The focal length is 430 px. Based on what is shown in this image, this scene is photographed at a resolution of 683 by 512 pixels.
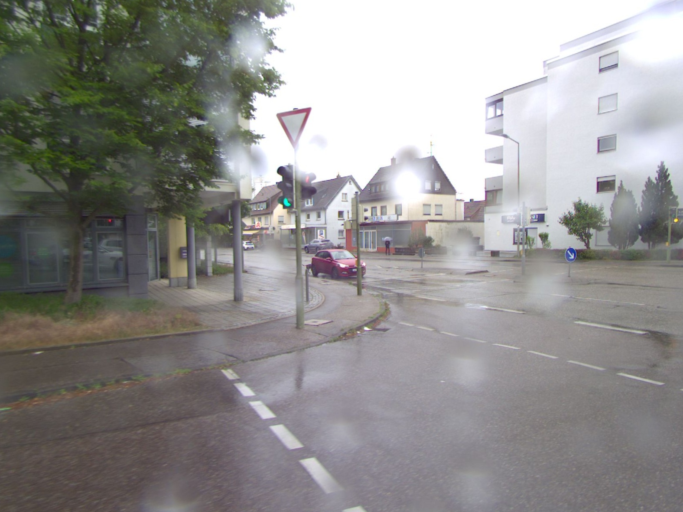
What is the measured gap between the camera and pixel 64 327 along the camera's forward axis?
21.1 ft

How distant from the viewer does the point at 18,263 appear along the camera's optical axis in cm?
995

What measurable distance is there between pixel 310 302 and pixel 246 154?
14.0ft

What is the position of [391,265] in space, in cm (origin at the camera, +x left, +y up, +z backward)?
(-321, -61, -2745)

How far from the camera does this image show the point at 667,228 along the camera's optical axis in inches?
1044

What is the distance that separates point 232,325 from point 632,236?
3048 centimetres

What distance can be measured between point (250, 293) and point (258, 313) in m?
4.30

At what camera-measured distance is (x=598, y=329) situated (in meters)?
8.64

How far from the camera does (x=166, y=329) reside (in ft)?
24.2

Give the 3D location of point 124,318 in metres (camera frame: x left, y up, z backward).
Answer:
(3.71, -1.02, -7.26)

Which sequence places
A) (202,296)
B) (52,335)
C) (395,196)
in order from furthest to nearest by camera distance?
(395,196), (202,296), (52,335)

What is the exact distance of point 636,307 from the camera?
36.4ft

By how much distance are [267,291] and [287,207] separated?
711 cm

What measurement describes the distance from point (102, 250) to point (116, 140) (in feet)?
17.6

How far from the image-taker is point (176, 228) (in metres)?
16.7

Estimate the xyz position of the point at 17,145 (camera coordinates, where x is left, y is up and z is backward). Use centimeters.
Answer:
(456, 150, -596)

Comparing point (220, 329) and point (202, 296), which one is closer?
point (220, 329)

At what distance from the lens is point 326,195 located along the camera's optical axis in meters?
63.8

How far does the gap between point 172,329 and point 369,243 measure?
4409cm

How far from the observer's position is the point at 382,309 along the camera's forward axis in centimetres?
1125

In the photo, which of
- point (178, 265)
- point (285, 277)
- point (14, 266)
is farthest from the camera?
point (285, 277)

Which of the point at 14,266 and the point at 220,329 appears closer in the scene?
the point at 220,329
